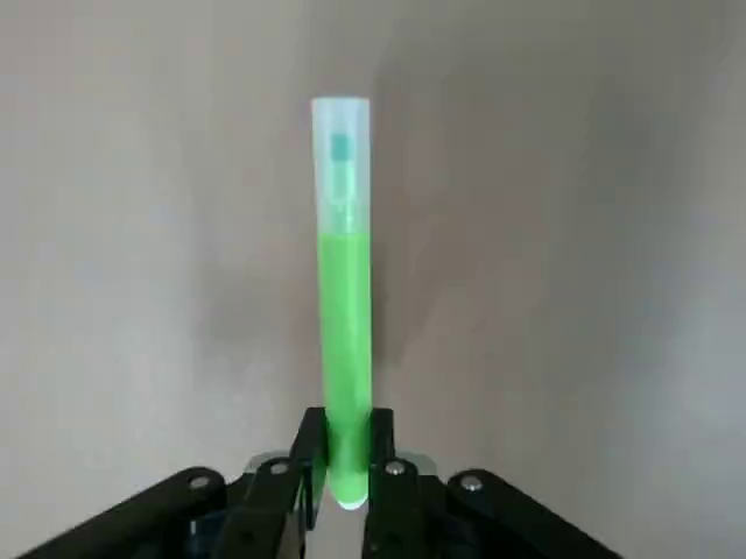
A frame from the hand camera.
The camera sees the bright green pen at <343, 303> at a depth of 127 mm.
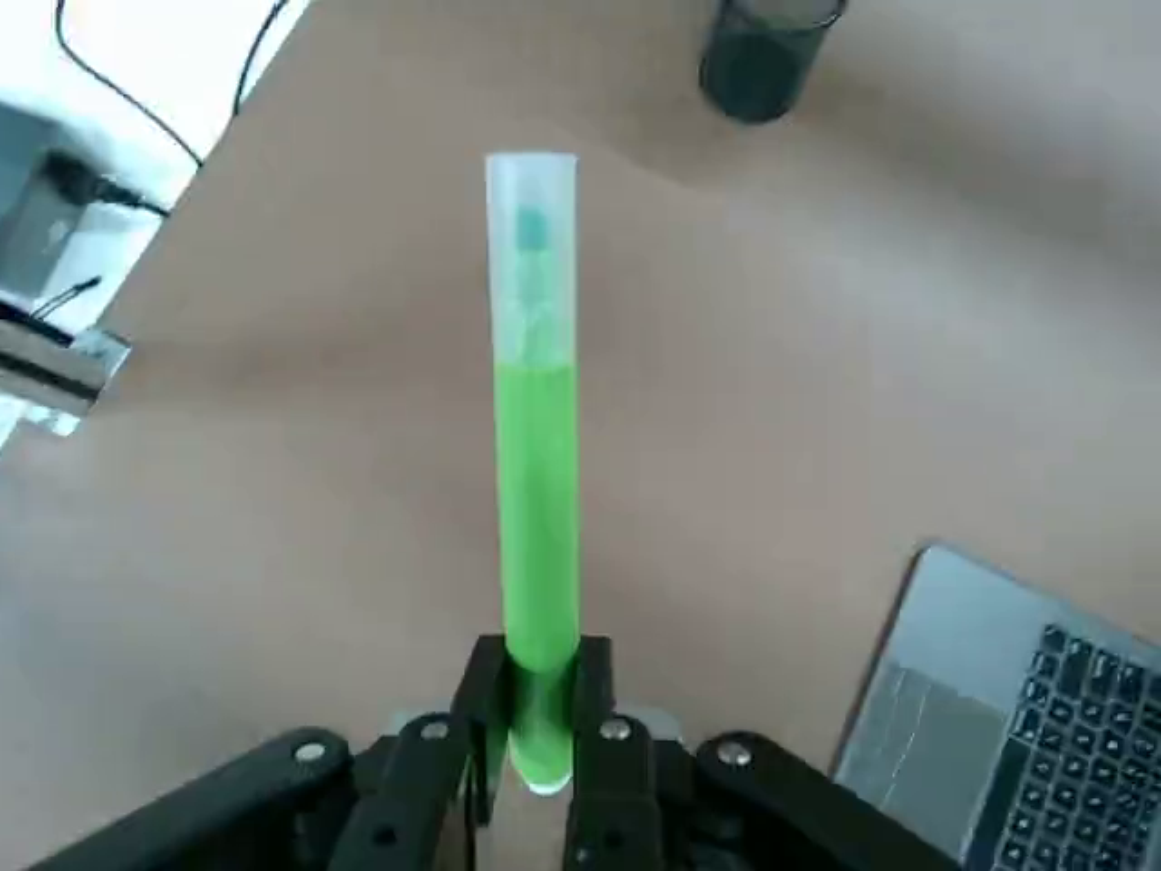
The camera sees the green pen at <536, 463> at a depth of 123 mm.
